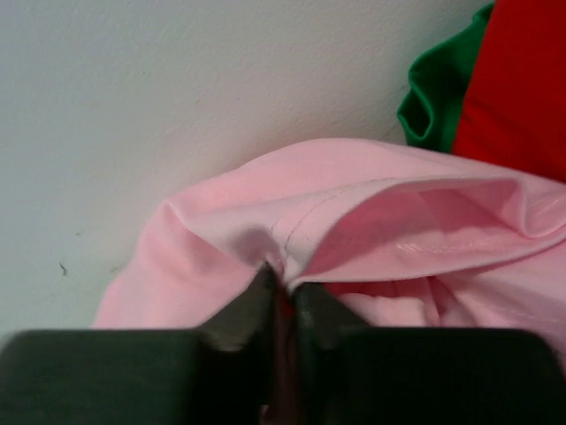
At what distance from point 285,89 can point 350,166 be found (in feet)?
0.182

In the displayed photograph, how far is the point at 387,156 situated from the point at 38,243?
0.661 feet

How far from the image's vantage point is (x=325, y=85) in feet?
0.564

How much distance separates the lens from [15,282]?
22.0 cm

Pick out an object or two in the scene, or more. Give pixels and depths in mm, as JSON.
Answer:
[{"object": "light pink t-shirt", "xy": [354, 221], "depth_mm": 125}]

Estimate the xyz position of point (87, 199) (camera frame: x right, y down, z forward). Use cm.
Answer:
(-11.0, -0.8, 19.0)

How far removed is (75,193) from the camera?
186 millimetres

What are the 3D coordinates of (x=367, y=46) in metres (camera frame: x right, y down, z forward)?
(0.038, -0.079, 0.163)

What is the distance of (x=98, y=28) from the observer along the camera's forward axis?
0.449 feet

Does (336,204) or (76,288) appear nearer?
(336,204)

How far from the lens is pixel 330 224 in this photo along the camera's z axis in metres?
0.114

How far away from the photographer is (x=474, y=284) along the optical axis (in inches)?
5.18

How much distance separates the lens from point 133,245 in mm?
219

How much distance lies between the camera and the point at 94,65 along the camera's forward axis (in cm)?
14.5

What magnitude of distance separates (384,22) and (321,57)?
0.104 ft

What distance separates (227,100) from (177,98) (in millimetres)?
23

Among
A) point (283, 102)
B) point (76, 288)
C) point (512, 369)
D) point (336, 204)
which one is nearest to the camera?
point (512, 369)

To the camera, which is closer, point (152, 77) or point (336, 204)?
point (336, 204)
